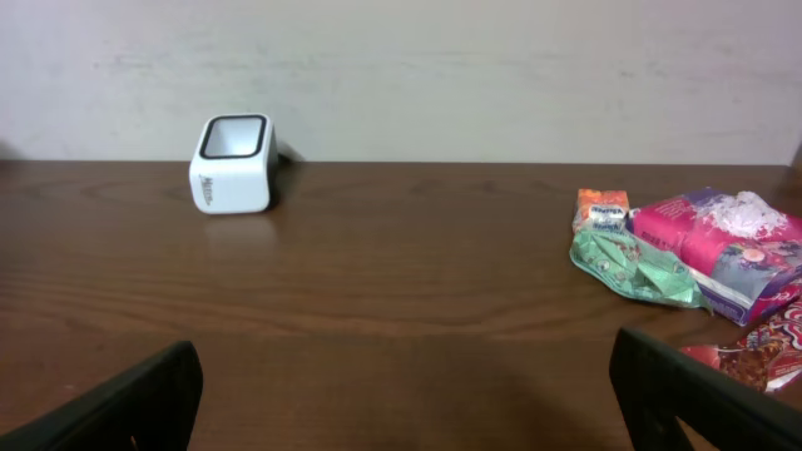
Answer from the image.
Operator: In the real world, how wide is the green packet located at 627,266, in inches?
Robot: Around 1.8 inches
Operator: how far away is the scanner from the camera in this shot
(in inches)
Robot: Around 18.3 inches
